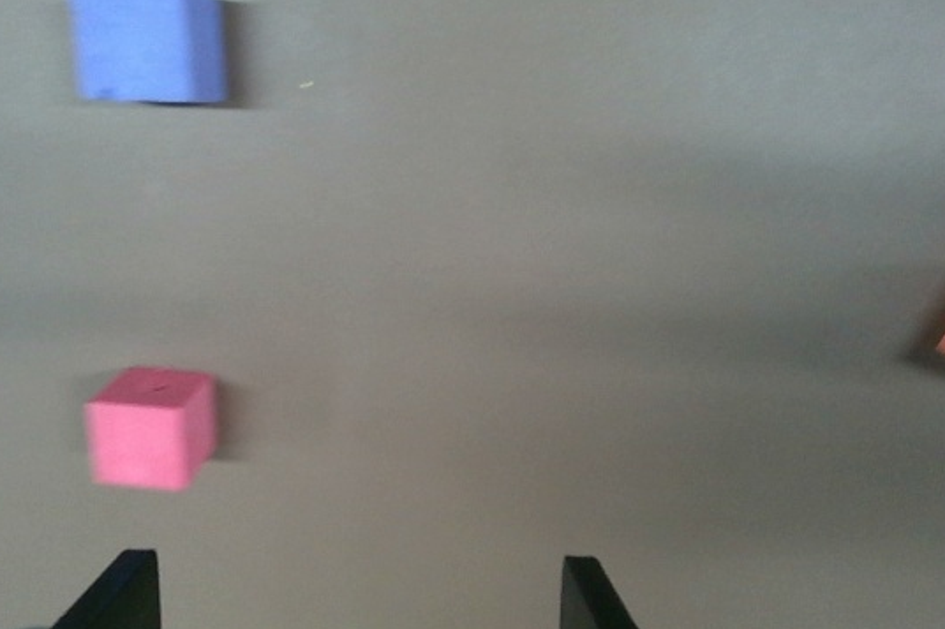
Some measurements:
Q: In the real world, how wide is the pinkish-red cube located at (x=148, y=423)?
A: Approx. 8.6 centimeters.
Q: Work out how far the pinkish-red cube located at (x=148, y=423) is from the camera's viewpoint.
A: Approx. 43.4 centimeters.
